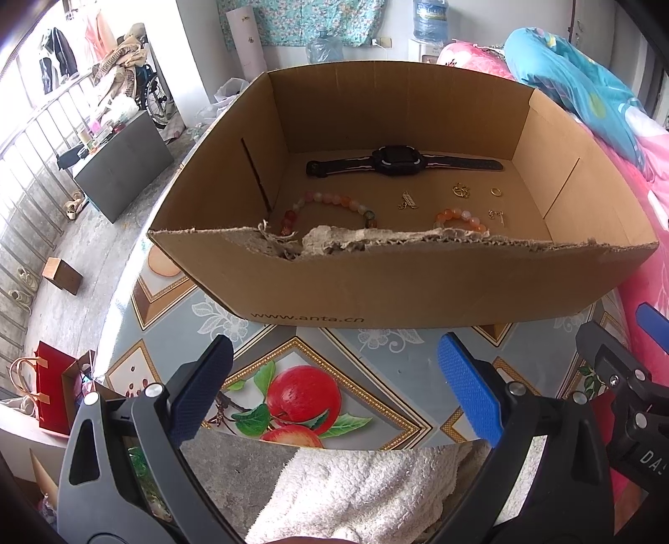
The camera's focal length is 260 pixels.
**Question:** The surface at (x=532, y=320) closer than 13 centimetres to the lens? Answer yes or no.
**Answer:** no

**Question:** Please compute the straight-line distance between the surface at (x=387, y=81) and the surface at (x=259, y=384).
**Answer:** 29.8 centimetres

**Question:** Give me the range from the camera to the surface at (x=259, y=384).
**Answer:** 16.4 centimetres

